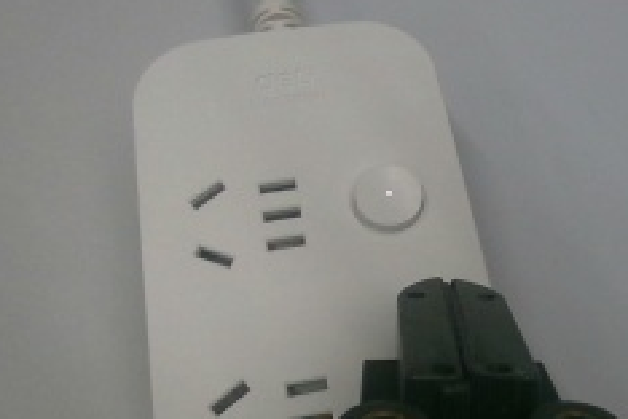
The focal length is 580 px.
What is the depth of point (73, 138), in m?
0.156
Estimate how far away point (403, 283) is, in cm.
11.4
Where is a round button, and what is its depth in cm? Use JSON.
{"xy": [387, 197], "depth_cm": 11.8}
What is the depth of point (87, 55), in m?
0.164
